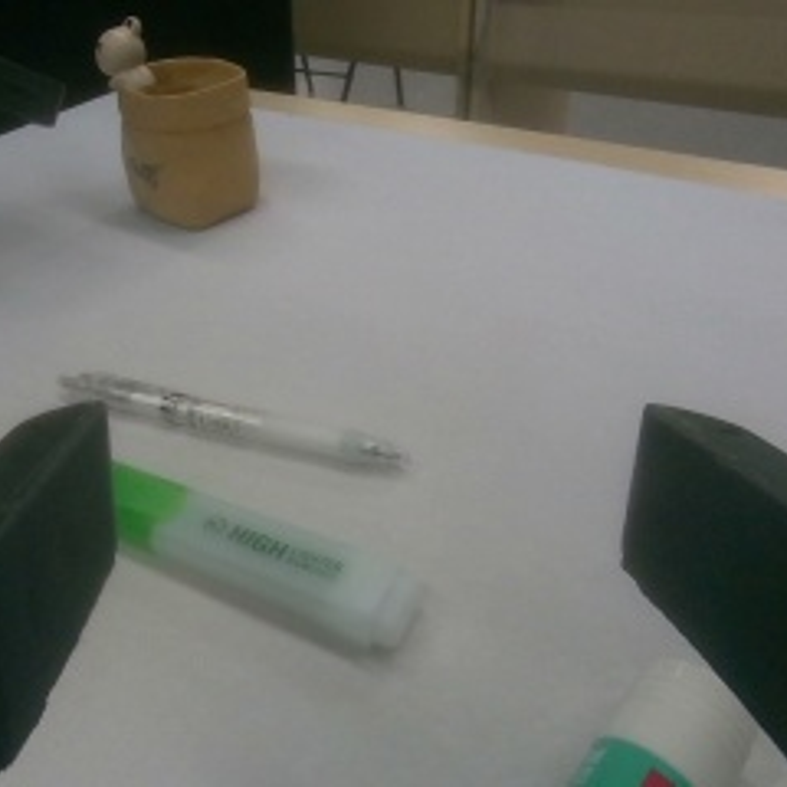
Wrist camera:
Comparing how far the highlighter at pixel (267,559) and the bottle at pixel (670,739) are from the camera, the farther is the highlighter.
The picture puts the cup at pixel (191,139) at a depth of 0.38 meters.
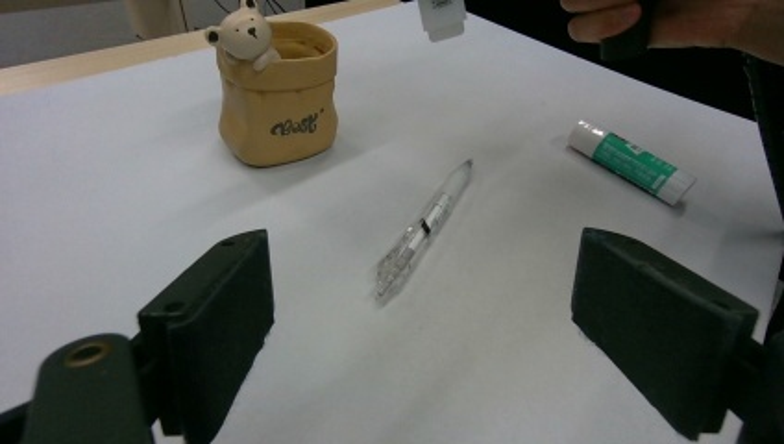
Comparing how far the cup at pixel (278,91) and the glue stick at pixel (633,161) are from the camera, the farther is the glue stick.
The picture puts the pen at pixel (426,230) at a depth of 0.25 meters.
